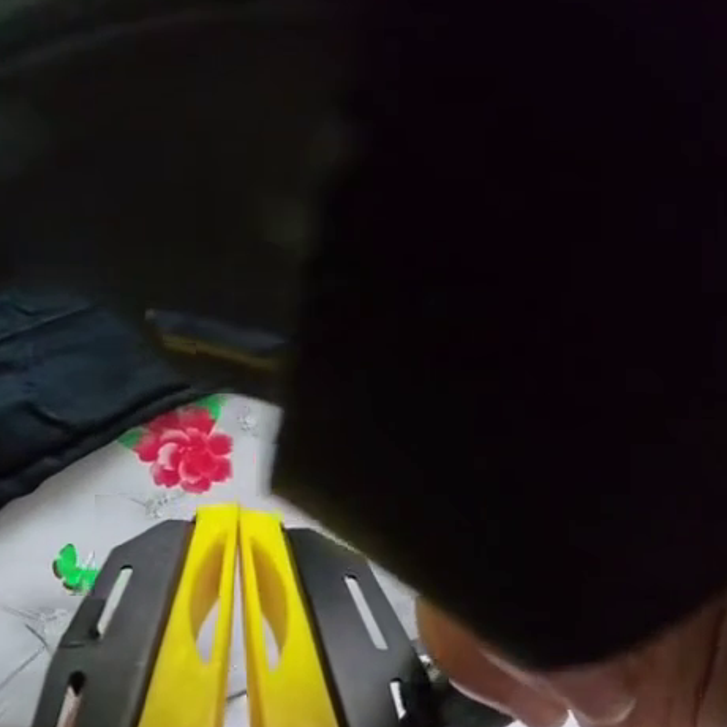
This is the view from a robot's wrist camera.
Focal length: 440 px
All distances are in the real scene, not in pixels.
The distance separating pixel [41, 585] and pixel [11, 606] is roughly 2.3 centimeters.
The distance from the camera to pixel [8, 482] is 19.4 centimeters.
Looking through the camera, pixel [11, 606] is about 16.8 centimeters away.
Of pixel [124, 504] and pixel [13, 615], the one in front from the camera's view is pixel [13, 615].
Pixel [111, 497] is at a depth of 23.7 centimeters.
